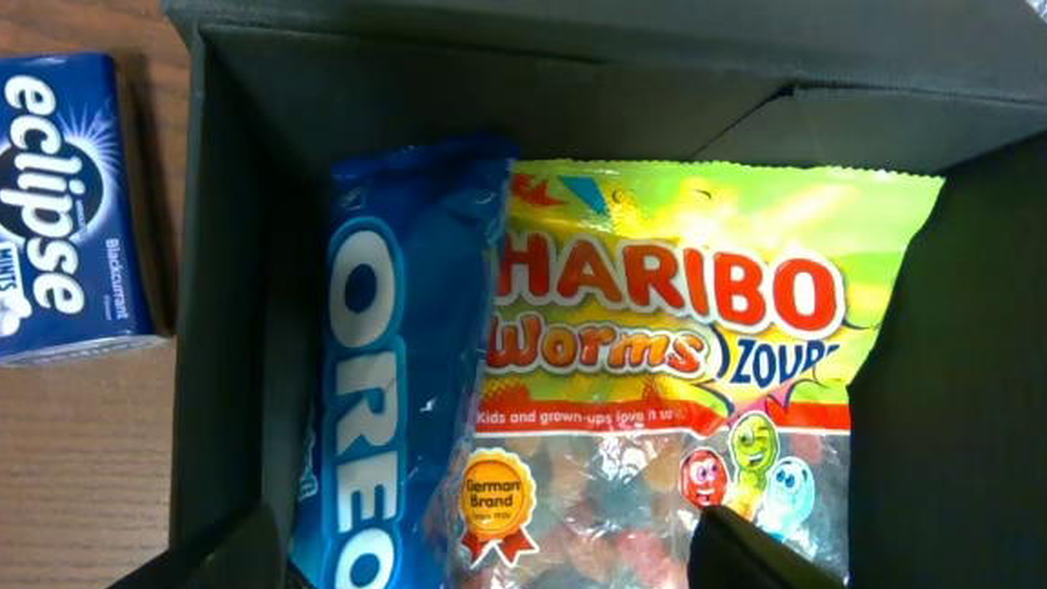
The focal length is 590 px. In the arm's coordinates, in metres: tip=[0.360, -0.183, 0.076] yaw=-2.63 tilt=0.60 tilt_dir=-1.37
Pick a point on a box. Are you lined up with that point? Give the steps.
Box: pixel (37, 106)
Going straight down, the gripper lands at: (438, 493)
Gap right in the image: about -0.101 m
Gap up in the image: about 0.094 m
Image right, in the arm's axes = (cos(yaw), sin(yaw)) = (cos(-2.63), sin(-2.63)) = (-0.872, -0.490)
Image up, in the arm's axes = (-sin(yaw), cos(yaw)) = (0.490, -0.872)
Move = gap right * image right + gap up * image up = -0.101 * (-0.872, -0.490) + 0.094 * (0.490, -0.872) = (0.134, -0.032) m
Target = tip + move = (0.360, -0.183) + (0.134, -0.032) = (0.494, -0.215) m
Length of the move = sqrt(0.134^2 + (-0.032)^2) = 0.138 m
Lined up (within 0.02 m)? 0.138 >= 0.02, so no
